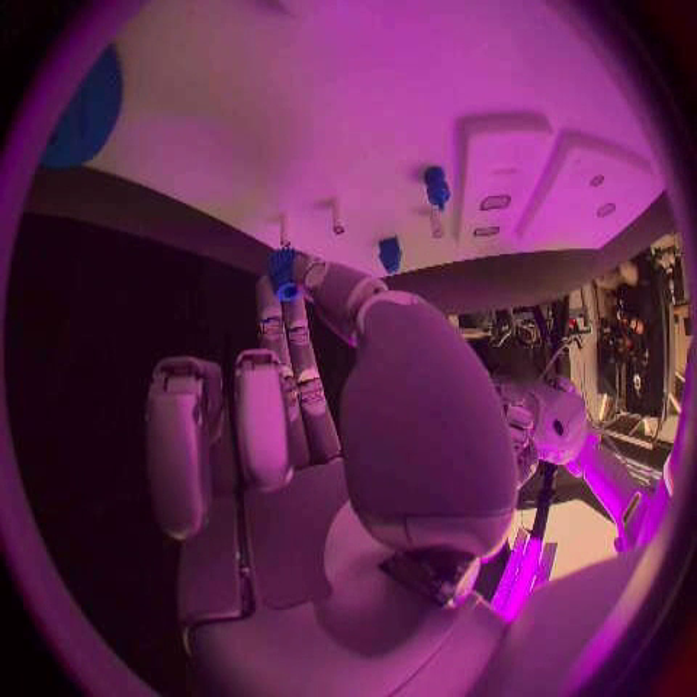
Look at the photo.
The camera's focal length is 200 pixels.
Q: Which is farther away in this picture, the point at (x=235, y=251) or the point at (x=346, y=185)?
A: The point at (x=235, y=251)
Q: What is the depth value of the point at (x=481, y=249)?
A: 6.7 inches
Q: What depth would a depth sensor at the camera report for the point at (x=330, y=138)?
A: 3.0 inches
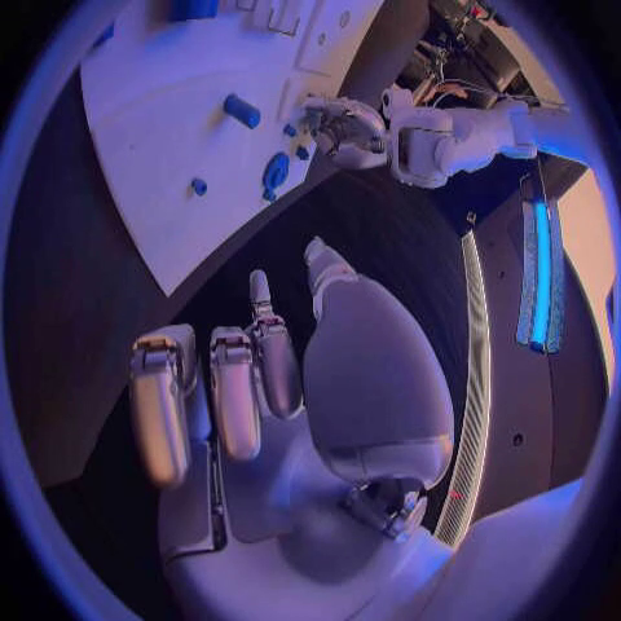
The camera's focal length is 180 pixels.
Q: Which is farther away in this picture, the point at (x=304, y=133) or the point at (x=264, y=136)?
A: The point at (x=304, y=133)
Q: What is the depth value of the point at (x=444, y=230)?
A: 66.9 inches
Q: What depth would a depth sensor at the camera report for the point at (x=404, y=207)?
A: 56.7 inches
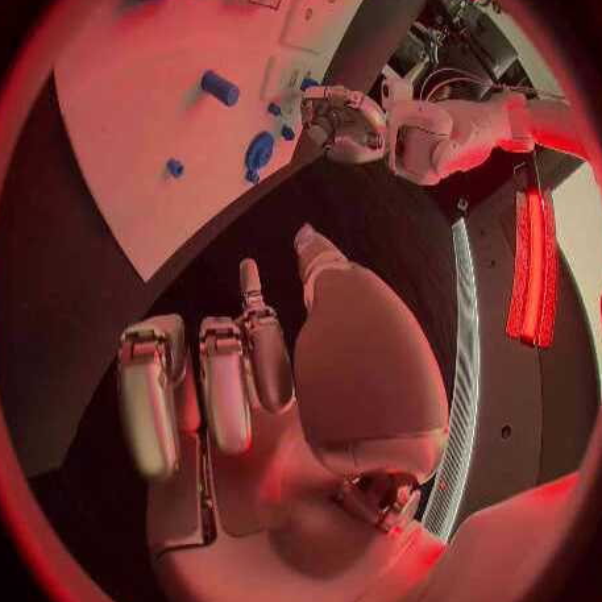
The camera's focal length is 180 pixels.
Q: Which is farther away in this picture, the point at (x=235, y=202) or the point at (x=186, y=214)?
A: The point at (x=235, y=202)
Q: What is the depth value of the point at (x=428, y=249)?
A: 55.4 inches
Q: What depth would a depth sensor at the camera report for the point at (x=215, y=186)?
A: 9.1 inches
